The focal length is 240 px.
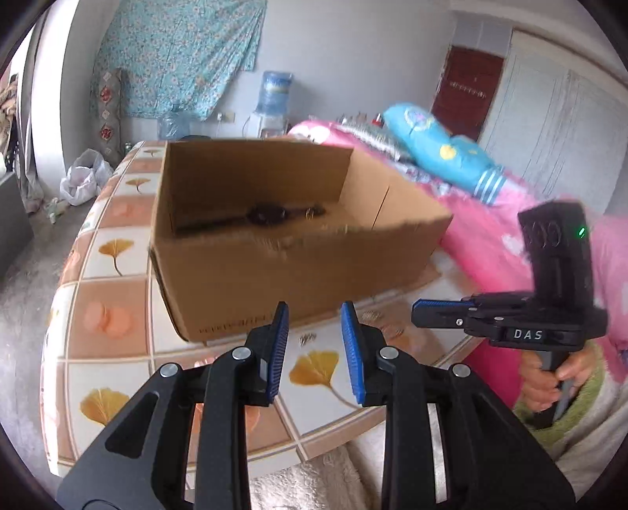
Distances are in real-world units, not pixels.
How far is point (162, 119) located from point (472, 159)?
190.5cm

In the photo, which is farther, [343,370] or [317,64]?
[317,64]

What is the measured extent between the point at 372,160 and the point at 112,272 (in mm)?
391

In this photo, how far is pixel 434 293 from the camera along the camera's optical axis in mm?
308

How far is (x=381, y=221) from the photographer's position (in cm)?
35.9

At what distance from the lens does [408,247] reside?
0.777 feet

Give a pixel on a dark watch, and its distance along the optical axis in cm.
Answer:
(267,215), 33.6 cm

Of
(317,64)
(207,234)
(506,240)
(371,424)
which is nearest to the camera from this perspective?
(371,424)

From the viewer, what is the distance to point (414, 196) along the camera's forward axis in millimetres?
297

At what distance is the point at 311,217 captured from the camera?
1.255 ft

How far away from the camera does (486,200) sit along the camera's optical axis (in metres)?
0.601

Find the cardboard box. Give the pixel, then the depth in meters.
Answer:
(275, 275), 0.168 meters

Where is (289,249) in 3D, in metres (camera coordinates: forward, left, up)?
(0.156, 0.017, 0.000)

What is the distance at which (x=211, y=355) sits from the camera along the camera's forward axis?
0.180 metres

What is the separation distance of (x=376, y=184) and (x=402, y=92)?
8.886ft

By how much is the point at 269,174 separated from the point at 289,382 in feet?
0.935

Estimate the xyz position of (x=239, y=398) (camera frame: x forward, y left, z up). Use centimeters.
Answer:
(5.9, 2.3, -4.4)

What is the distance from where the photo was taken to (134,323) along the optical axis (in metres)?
0.172

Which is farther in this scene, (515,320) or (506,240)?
(506,240)
